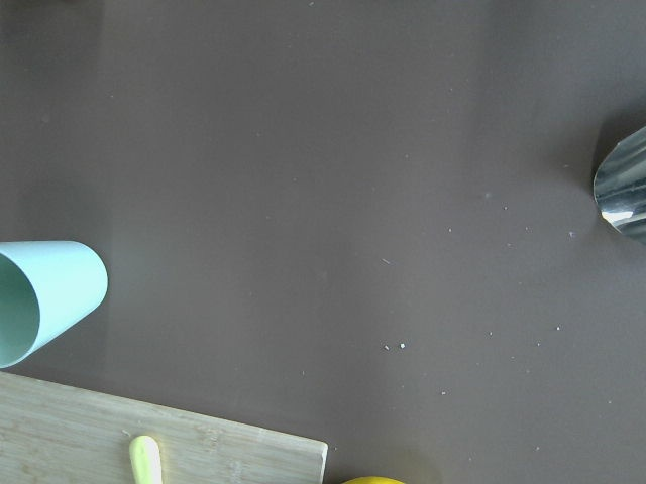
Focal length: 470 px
<question>How far off is the surface at column 188, row 17 from whoever took this picture?</question>
<answer>It's 314 millimetres away.</answer>
<question>Roughly how far is the green cup seen at column 45, row 296 from the surface at column 184, row 245 in the actual scene?</question>
<answer>Best guess: 94 millimetres.</answer>
<question>Estimate the real-world distance between the surface at column 345, row 417 and the surface at column 177, row 315.</question>
<answer>Roughly 146 millimetres in a straight line.</answer>
<question>the depth at the green cup seen at column 45, row 296?</question>
<answer>276 millimetres, roughly.</answer>
<question>How much distance separates the camera from the surface at column 214, row 20?</question>
<answer>312 millimetres, roughly.</answer>
<question>How far is the surface at column 177, row 315 from where the picture was taken?</question>
<answer>About 348 millimetres from the camera.</answer>
<question>Give me the depth of the surface at column 184, row 245.</question>
<answer>Somewhere near 339 millimetres.</answer>
<question>I'd like the distance from the camera to the surface at column 495, row 207.</question>
<answer>I'd estimate 303 millimetres.</answer>
